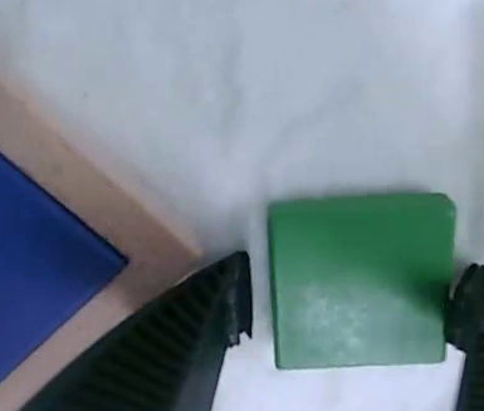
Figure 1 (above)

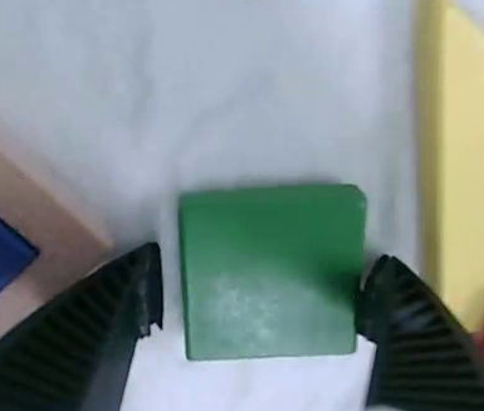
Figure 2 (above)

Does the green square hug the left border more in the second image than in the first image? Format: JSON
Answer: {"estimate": "yes"}
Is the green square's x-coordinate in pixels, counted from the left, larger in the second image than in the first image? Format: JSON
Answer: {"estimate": "no"}
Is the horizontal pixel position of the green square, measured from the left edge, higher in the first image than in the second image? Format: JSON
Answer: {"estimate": "yes"}
